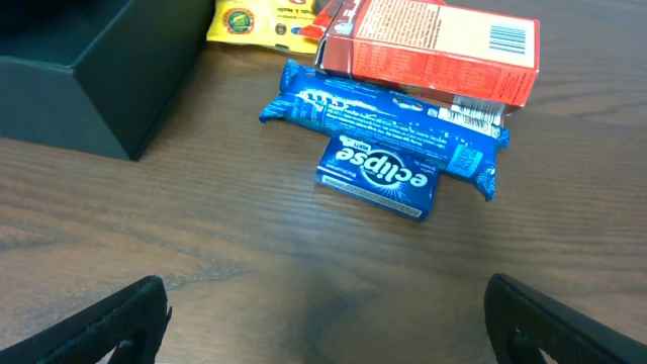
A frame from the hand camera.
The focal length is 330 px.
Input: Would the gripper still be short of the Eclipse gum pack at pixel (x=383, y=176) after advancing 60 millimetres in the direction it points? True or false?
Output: True.
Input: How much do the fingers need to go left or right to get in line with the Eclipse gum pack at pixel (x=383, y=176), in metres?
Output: right by 0.040
